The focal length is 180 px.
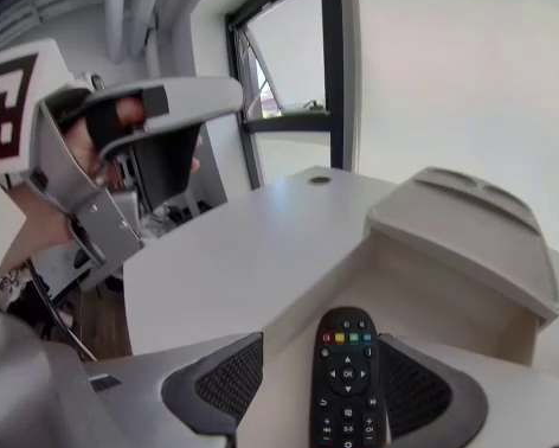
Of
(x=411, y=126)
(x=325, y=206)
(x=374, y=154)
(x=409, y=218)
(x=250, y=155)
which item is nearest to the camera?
(x=409, y=218)

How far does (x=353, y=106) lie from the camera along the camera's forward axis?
69.2cm

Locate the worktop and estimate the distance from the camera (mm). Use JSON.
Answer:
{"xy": [232, 255], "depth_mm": 274}

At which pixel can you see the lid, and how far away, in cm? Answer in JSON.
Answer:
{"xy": [467, 237], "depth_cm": 9.8}

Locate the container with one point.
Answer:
[456, 302]

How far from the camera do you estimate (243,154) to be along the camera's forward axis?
148.2cm

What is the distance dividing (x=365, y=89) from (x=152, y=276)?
953 mm

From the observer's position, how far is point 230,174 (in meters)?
1.477

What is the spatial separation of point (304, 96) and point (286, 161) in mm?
474

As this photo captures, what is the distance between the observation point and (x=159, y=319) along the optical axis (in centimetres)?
20.0

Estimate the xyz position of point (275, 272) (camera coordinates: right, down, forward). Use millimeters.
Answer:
(-6, 62, 228)

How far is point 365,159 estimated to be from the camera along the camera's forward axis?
0.792m

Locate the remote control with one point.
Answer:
[345,402]

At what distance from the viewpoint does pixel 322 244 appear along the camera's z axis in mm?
255

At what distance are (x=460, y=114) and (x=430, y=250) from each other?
0.705m

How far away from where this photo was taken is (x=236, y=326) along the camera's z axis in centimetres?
17.2

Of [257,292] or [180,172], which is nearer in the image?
[180,172]

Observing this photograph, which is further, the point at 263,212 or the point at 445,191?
the point at 263,212

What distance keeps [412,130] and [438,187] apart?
589 millimetres

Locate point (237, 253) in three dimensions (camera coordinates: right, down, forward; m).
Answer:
(-0.066, 0.044, 0.277)

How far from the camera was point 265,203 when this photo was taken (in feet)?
1.335
